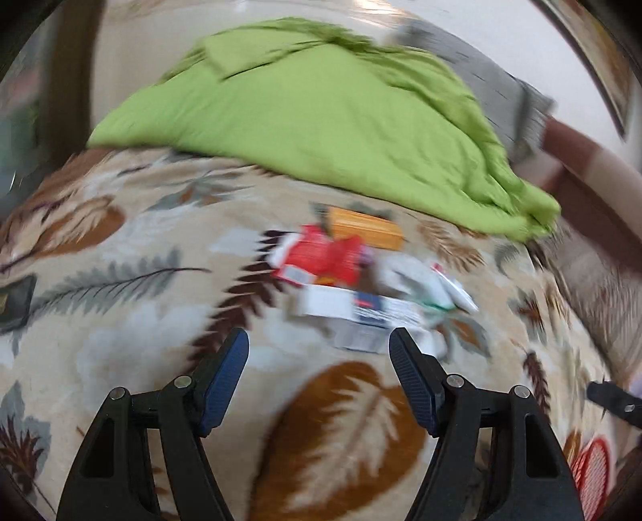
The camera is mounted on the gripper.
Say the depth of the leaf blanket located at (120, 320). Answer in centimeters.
15.1 centimeters
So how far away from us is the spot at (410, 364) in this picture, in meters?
0.091 meters
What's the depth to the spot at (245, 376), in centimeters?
15.9 centimeters
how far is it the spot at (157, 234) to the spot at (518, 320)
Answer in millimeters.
514 millimeters
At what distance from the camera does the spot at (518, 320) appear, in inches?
11.5 inches
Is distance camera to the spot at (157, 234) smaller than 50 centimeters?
yes
